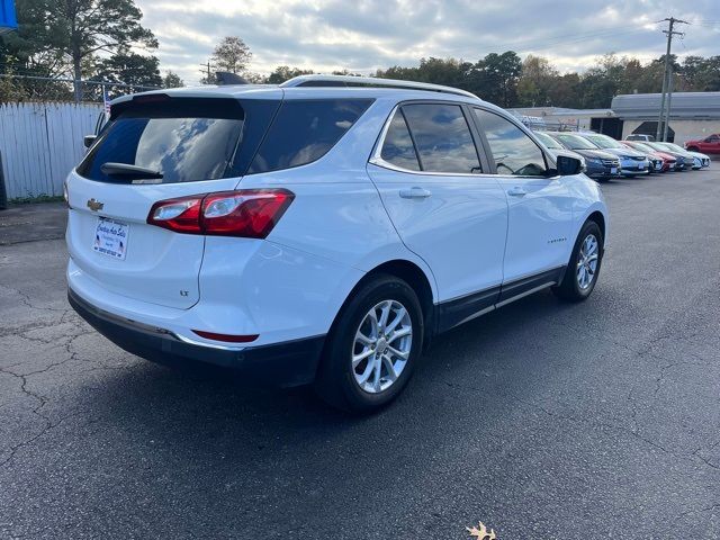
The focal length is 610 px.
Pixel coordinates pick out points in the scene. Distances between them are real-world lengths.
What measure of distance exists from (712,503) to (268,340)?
222 centimetres

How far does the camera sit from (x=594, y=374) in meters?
4.27

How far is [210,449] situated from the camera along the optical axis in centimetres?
321

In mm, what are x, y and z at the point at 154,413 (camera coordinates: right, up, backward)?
(-1211, -846, -3570)

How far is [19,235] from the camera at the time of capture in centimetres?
897

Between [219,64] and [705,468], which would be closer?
[705,468]

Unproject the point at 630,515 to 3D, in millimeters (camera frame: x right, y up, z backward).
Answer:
(1215, -1104, -2719)

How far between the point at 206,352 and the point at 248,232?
61 cm

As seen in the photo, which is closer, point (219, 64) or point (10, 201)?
point (10, 201)

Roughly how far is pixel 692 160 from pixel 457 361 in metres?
30.1

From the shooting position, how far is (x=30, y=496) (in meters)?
2.77

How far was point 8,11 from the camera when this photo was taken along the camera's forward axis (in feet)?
36.1

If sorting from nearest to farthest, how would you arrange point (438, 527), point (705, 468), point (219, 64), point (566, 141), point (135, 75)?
point (438, 527) → point (705, 468) → point (566, 141) → point (135, 75) → point (219, 64)

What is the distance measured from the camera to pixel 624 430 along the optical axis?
3479 mm

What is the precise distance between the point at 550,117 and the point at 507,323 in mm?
62361

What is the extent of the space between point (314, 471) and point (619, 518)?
1.43m

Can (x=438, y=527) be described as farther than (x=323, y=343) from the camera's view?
No

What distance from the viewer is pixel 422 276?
3.78 metres

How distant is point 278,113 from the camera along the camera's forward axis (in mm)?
3074

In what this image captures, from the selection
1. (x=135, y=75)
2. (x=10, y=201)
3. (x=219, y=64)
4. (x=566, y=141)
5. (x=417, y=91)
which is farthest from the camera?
(x=219, y=64)

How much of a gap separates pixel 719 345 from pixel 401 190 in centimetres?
318

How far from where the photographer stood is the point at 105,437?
10.8 feet

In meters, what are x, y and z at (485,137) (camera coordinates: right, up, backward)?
(0.93, 0.98, -4.48)
